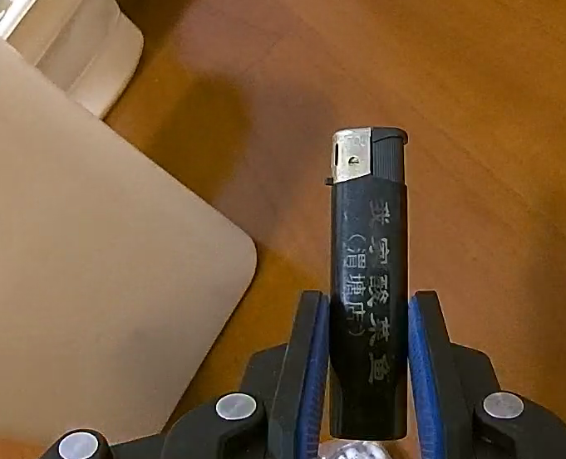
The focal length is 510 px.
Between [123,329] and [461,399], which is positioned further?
[123,329]

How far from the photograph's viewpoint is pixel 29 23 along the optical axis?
1.646 ft

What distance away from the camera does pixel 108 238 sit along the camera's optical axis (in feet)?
0.931

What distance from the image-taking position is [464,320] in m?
0.276

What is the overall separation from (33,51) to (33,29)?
0.087 feet

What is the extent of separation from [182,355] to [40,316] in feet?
0.383

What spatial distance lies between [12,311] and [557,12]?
16.24 inches

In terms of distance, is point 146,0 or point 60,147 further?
point 146,0

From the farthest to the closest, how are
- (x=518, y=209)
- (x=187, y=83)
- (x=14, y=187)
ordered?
(x=187, y=83)
(x=518, y=209)
(x=14, y=187)

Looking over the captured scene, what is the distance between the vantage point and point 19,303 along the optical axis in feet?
0.841

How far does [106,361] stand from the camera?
31.2cm

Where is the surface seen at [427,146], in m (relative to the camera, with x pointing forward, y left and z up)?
(0.340, -0.099, 0.057)

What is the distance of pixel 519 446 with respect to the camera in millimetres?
66

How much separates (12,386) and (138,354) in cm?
9.1

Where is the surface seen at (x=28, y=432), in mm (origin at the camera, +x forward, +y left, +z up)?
(286, 168, -133)

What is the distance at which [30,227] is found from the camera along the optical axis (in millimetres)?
247

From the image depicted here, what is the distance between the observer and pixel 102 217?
0.907 feet

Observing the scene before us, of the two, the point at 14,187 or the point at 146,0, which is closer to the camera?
the point at 14,187

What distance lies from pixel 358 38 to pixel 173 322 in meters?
0.284

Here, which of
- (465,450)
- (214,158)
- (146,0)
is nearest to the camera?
(465,450)

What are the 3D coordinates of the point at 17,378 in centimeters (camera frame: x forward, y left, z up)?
(26.9, 16.0, -9.0)

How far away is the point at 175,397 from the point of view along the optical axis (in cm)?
36.7

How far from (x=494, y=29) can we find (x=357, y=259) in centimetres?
31.0
